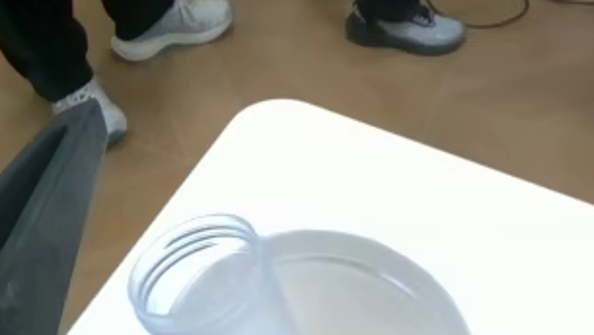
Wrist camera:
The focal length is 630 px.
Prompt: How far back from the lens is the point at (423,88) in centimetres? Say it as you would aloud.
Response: one hundred thirty-eight centimetres

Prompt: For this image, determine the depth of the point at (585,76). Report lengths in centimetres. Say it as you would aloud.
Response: one hundred forty-three centimetres

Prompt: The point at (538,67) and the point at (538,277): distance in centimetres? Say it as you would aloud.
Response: one hundred thirty centimetres

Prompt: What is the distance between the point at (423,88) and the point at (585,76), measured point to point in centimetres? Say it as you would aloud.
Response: thirty-nine centimetres

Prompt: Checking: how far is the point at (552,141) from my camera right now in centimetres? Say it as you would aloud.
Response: one hundred twenty-nine centimetres

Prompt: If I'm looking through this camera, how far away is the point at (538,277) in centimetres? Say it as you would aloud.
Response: twenty-six centimetres

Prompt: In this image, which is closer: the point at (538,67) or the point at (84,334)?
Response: the point at (84,334)

